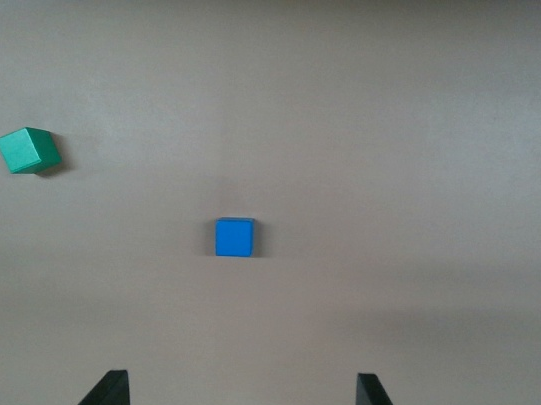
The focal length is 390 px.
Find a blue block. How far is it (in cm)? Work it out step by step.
Position in the image: (234, 237)
Endpoints: (215, 237), (253, 237)
Span in the image = 253 - 215 = 38 px
Actual span ~ 5.2 cm
Depth = focal length * actual span / span in the image = 390 * 5.2 / 38 = 53.4 cm
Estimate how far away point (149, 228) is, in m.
0.58
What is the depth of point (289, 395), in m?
0.62
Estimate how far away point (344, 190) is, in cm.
56.3
